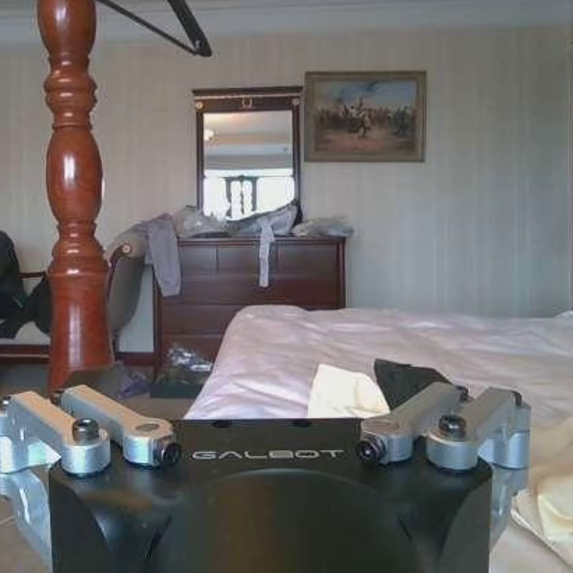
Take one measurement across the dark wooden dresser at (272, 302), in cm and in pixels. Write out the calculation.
Real span ≈ 114.7 cm
Edge pixels: (153, 305), (344, 301)
Span in the image = √((344 - 153)² + (305 - 301)²) = 191 px
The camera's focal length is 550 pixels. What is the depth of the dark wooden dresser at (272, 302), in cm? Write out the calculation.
Distance from the camera = focal length × real span / span in the image = 550 × 114.7 / 191 = 330.3 cm
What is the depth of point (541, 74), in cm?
362.8
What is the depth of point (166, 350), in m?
3.340
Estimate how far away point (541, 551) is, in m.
0.422
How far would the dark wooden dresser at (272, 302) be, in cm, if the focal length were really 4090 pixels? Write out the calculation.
Distance from the camera = focal length × real span / span in the image = 4090 × 114.7 / 191 = 2456.1 cm
